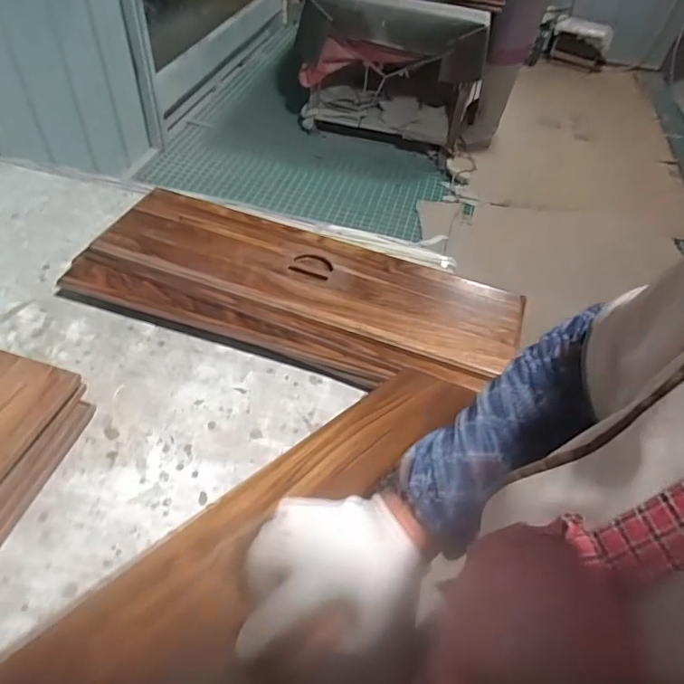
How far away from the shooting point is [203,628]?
1.265 ft

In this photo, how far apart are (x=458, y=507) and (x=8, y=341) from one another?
67.9cm

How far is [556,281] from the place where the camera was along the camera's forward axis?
2.368m

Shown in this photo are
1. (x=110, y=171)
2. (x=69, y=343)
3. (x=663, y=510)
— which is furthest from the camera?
(x=110, y=171)

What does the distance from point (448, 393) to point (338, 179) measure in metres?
1.891

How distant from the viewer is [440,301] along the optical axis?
753 mm

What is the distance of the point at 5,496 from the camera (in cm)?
52.0

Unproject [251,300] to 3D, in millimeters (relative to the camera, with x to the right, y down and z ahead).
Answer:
(-130, -59, 735)

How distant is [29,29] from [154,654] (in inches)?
73.97

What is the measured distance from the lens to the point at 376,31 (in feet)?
6.771

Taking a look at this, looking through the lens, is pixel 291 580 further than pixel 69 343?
No

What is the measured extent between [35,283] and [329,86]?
2.113 metres

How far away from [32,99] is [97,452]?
1.625 metres

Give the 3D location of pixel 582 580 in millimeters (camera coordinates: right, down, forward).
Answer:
(99, 99, 211)

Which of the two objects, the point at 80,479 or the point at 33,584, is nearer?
the point at 33,584

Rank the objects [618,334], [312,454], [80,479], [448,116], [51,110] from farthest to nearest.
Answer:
1. [448,116]
2. [51,110]
3. [80,479]
4. [312,454]
5. [618,334]

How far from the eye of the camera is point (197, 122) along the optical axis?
101.18 inches

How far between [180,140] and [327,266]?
194.4 cm

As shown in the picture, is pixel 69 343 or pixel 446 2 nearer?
pixel 69 343

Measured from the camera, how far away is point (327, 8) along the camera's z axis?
6.843 feet

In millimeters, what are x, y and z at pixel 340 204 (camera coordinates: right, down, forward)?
(-6, -623, 2306)

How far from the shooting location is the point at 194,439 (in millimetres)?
670

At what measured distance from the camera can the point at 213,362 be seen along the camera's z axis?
0.740 m
